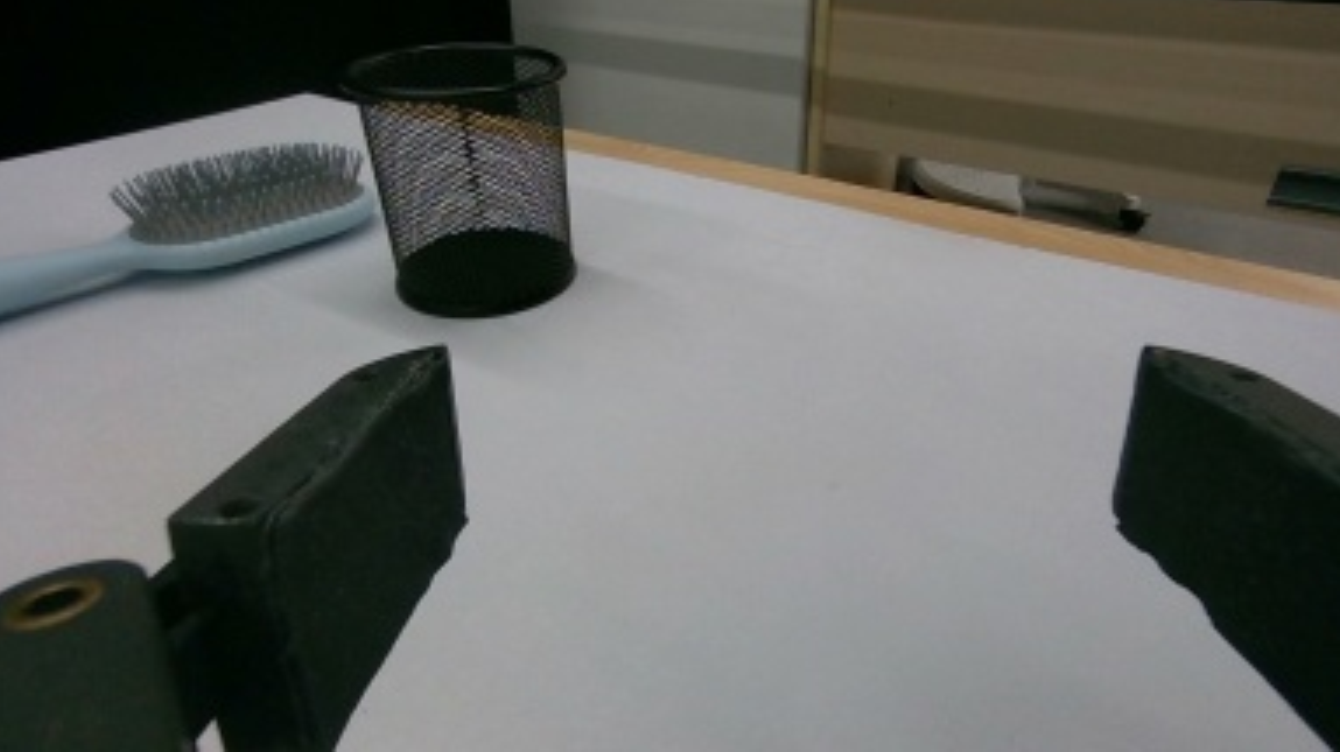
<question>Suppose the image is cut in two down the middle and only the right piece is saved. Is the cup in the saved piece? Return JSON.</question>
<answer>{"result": "no"}</answer>
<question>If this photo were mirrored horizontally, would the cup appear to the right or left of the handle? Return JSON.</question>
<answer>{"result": "left"}</answer>
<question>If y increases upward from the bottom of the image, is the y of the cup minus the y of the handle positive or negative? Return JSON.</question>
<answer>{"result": "positive"}</answer>
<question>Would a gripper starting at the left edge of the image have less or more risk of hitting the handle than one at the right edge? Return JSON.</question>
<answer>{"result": "more"}</answer>
